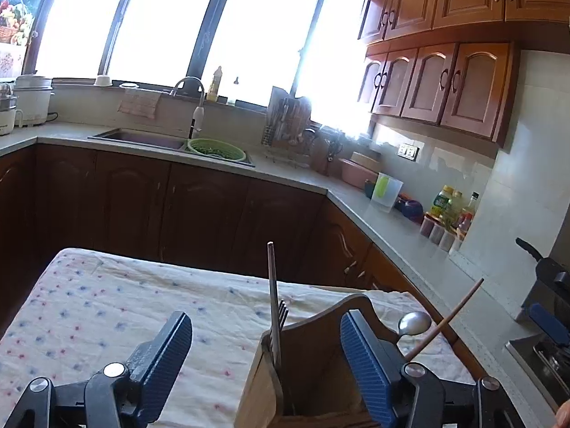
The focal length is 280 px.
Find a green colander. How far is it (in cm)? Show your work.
Location: (207, 147)
Endpoints: (187, 143), (246, 154)
Span in pixels = √((246 - 187)² + (154 - 143)²) = 60 px
Actual span ≈ 30.0 cm
Depth = focal length × actual span / span in pixels = 280 × 30.0 / 60 = 140.0 cm
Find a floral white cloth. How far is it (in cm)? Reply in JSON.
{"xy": [93, 306], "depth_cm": 34.4}
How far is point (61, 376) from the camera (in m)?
0.23
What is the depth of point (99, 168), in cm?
105.3
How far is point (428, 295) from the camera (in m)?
0.59
